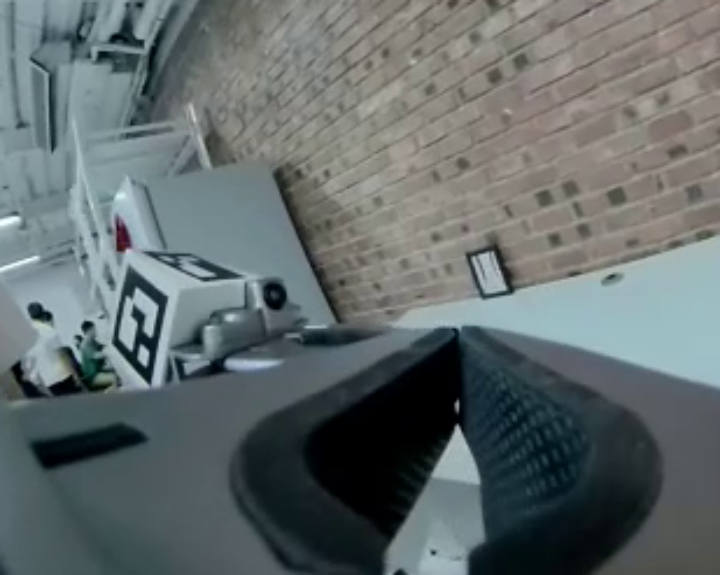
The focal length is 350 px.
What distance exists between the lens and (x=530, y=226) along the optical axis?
875 millimetres

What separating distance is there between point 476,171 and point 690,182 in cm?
56.3

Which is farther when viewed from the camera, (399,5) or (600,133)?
(399,5)

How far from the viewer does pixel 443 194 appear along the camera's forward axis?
39.84 inches

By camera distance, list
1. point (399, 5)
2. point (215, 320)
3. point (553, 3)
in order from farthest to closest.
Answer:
point (399, 5), point (553, 3), point (215, 320)

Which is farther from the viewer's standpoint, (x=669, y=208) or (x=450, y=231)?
(x=450, y=231)

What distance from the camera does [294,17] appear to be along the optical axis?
3.617 feet

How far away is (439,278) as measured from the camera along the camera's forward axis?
117.8cm

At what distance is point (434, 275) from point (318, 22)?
99.0 centimetres

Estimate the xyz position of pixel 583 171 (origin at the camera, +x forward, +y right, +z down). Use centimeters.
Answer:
(70.3, 53.4, -25.6)

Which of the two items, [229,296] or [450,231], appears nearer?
[229,296]

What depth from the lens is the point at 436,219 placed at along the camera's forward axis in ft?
3.525

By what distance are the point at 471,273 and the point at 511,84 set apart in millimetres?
572

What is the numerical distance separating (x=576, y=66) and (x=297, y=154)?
1109 mm

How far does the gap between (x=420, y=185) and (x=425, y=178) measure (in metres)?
0.031

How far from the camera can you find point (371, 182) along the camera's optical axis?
118.7 centimetres

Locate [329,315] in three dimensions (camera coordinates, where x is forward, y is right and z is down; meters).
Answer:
(1.549, -0.124, 0.115)

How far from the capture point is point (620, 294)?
643 millimetres

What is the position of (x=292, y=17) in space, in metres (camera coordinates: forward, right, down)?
(1.111, -0.323, -0.979)

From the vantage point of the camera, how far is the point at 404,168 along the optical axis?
3.504 feet

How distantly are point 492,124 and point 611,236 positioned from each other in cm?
43.4

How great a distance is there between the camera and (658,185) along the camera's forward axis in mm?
597

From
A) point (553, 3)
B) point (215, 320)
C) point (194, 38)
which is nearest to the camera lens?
point (215, 320)
